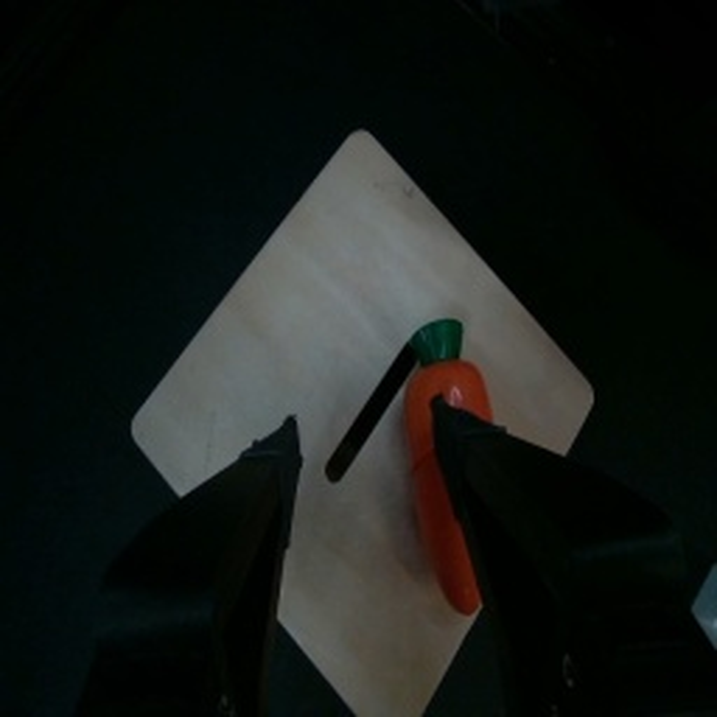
the point at column 121, row 236 camera range: 310 mm.
more distant: the point at column 631, row 233 or the point at column 396, row 541: The point at column 631, row 233.
camera-to-point at column 488, row 281 distance: 204 mm.
range to the point at column 68, row 371: 295 mm.
